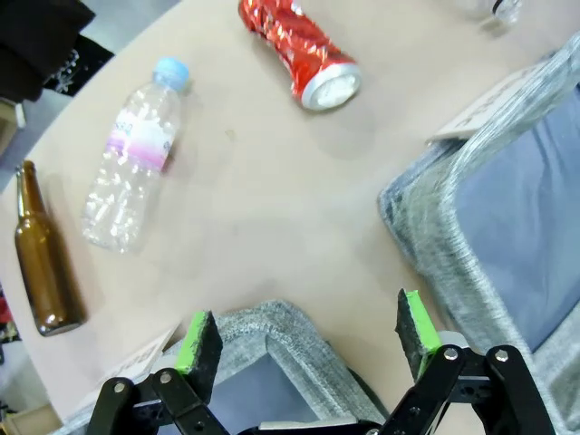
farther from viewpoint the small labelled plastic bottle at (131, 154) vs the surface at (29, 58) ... The surface at (29, 58)
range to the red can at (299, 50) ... 9 inches
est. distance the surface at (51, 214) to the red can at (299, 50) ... 13 inches
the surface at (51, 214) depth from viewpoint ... 12 inches
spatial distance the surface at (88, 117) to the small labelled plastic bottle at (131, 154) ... 5 inches
